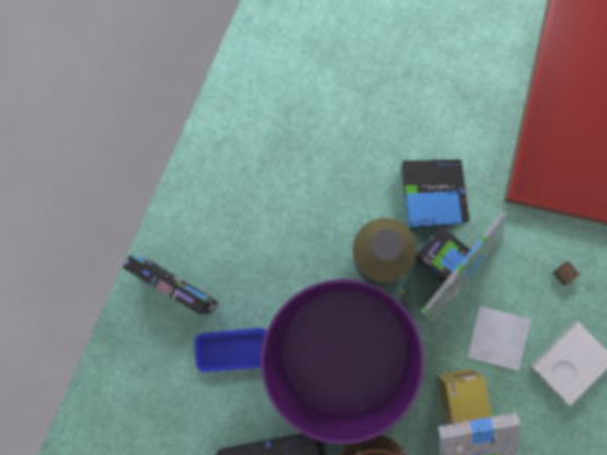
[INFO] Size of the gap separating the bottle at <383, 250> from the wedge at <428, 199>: 16 millimeters
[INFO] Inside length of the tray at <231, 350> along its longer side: 77 millimeters
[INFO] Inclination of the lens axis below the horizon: 83°
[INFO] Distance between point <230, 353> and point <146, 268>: 145 millimeters
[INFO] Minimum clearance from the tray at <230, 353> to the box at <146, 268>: 22 millimeters
